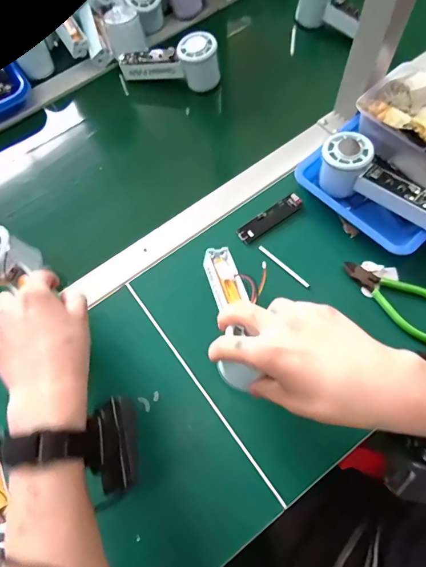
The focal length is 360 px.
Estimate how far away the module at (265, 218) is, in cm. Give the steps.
Opposite edges: (240, 239), (300, 198)
Physical size ~ 9.3 cm
Apparent size = sqrt((300 - 240)**2 + (239 - 198)**2) = 73 px
Depth = focal length * physical size / apparent size = 360 * 9.3 / 73 = 45.9 cm
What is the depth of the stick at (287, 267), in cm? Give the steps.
Opposite edges: (258, 246), (309, 287)
Physical size ~ 7.9 cm
Apparent size = sqrt((309 - 258)**2 + (287 - 246)**2) = 65 px
Depth = focal length * physical size / apparent size = 360 * 7.9 / 65 = 43.8 cm
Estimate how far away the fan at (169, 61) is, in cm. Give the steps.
Opposite edges: (123, 76), (217, 45)
Physical size ~ 15.0 cm
Apparent size = sqrt((217 - 123)**2 + (76 - 45)**2) = 99 px
Depth = focal length * physical size / apparent size = 360 * 15.0 / 99 = 54.5 cm
